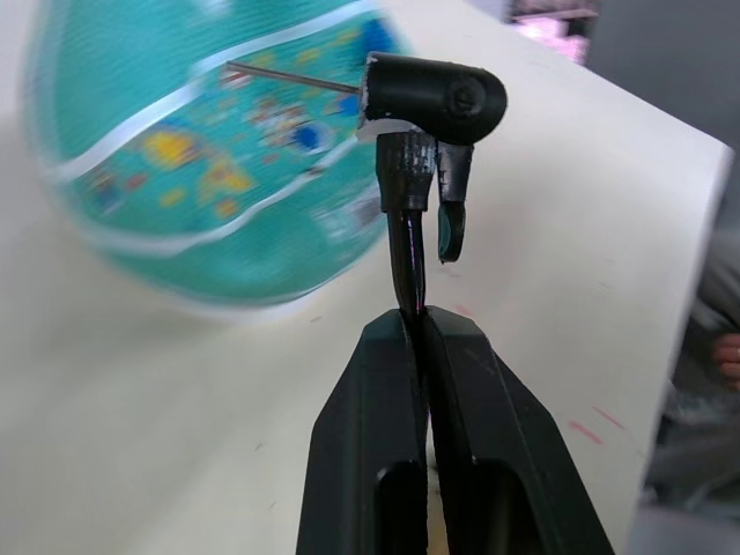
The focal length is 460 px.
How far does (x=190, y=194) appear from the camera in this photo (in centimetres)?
18.6

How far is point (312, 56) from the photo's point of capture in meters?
0.211

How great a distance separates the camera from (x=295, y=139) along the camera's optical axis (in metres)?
0.212

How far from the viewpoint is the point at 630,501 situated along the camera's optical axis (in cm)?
23.8

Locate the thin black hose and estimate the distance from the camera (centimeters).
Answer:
(407, 249), 9.4 centimeters

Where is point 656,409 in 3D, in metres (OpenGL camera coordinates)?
(0.179, -0.083, -0.278)

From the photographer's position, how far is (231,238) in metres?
0.185

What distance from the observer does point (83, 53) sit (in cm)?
15.9

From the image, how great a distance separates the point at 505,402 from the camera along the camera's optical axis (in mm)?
66

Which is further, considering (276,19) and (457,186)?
(276,19)

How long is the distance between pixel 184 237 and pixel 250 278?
3.0 centimetres

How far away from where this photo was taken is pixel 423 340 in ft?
0.294

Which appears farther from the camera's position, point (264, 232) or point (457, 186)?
point (264, 232)

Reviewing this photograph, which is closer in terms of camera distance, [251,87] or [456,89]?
[456,89]

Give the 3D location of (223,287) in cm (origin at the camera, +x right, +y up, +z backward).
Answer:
(-5.8, -0.4, -18.3)

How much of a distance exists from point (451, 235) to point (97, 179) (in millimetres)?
133

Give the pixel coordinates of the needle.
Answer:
(295, 78)

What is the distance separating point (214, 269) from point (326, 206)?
0.184 feet
